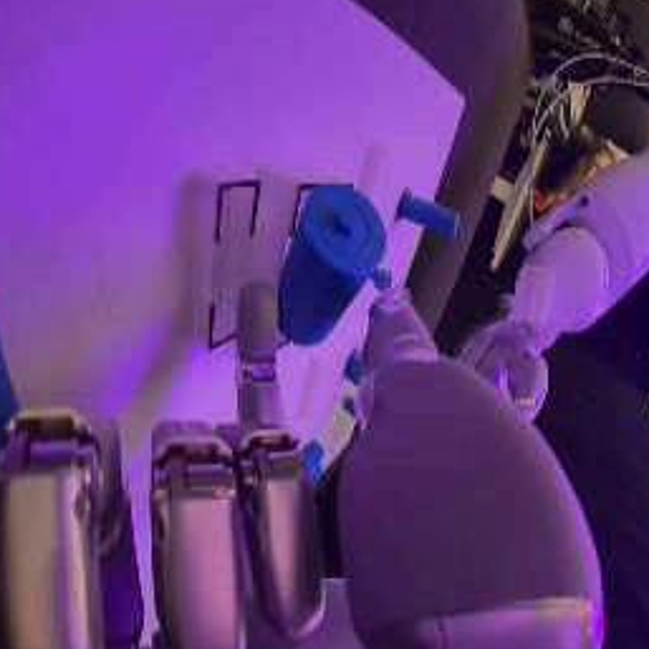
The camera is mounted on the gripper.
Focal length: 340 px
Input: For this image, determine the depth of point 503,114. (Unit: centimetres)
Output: Approx. 46.0 centimetres.
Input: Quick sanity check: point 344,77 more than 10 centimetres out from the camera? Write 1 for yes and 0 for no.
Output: 1
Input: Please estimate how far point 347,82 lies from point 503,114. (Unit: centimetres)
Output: Approx. 44.0 centimetres.
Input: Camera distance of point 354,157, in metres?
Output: Approx. 0.185 metres.
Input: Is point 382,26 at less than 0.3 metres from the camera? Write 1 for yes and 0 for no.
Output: 1
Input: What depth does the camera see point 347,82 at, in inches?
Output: Approx. 6.0 inches.
